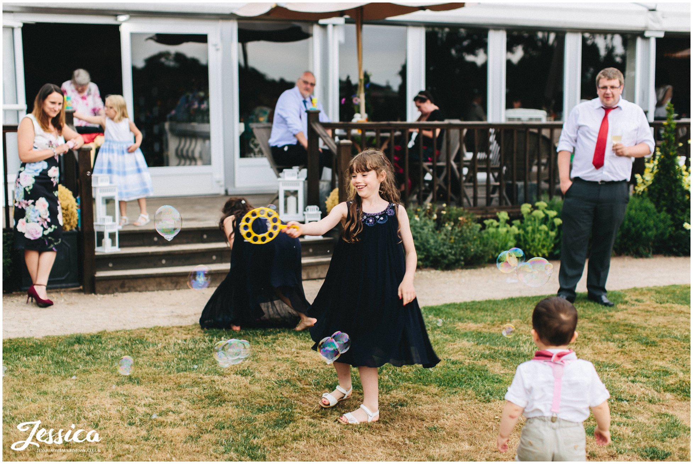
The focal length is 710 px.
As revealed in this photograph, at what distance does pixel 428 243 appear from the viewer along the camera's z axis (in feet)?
26.7

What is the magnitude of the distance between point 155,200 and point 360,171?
7.21 meters

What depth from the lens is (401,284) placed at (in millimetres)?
3854

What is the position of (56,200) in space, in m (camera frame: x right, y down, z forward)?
(-2.66, -0.28, 6.52)

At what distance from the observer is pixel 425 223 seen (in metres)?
8.29

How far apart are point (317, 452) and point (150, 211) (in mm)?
6416

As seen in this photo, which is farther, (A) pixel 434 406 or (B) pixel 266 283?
(B) pixel 266 283

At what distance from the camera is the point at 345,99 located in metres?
11.2

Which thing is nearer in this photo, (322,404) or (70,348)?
(322,404)

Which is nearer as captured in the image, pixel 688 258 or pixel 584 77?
pixel 688 258

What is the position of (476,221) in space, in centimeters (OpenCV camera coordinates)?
(168, -13, 918)

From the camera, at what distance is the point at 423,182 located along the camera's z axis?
912 cm

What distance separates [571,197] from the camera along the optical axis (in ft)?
21.1

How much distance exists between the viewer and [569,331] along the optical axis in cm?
276

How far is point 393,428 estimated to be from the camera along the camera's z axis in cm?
384

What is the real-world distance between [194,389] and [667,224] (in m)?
7.10

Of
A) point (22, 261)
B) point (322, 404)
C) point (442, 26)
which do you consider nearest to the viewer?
point (322, 404)

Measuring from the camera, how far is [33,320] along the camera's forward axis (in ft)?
19.7

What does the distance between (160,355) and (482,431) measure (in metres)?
2.39

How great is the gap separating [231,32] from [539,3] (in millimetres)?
5374

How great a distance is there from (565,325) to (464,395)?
5.48ft

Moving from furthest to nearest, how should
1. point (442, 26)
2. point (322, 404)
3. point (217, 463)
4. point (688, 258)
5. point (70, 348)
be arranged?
point (442, 26) → point (688, 258) → point (70, 348) → point (322, 404) → point (217, 463)

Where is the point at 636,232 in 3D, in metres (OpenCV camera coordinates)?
(3.70, 0.00, 9.09)
